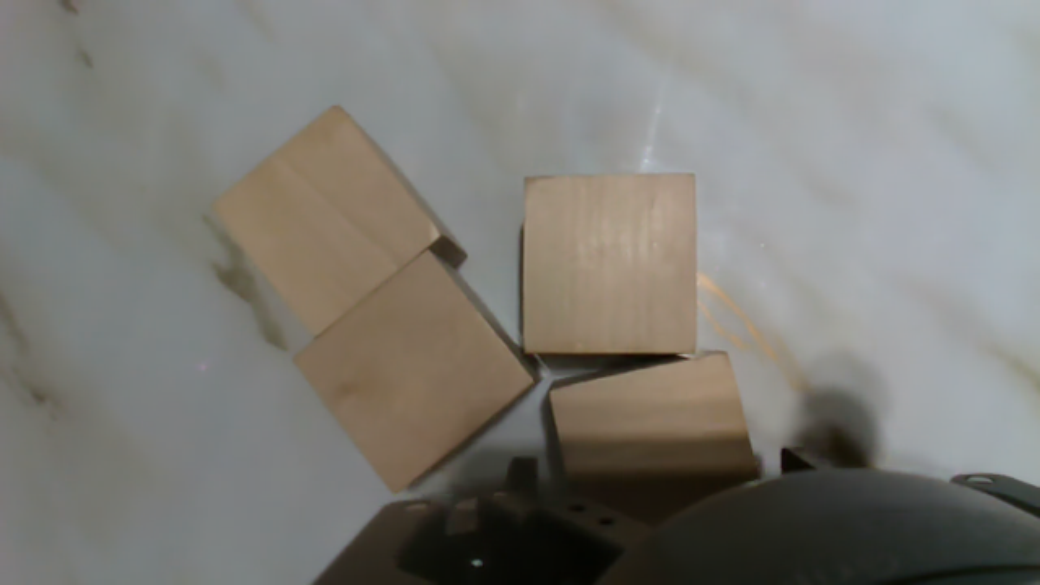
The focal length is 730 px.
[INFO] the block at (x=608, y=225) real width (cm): 5
